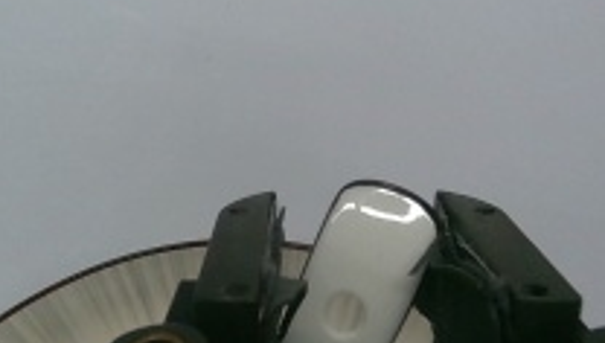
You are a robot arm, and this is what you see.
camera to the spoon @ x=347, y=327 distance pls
roughly 9.8 cm
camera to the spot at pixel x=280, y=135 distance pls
roughly 21.3 cm
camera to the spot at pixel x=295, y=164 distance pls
roughly 20.7 cm
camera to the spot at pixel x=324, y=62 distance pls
roughly 23.0 cm
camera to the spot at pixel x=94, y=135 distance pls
roughly 21.2 cm
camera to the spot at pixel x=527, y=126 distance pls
roughly 21.7 cm
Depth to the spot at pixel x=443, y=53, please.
roughly 23.3 cm
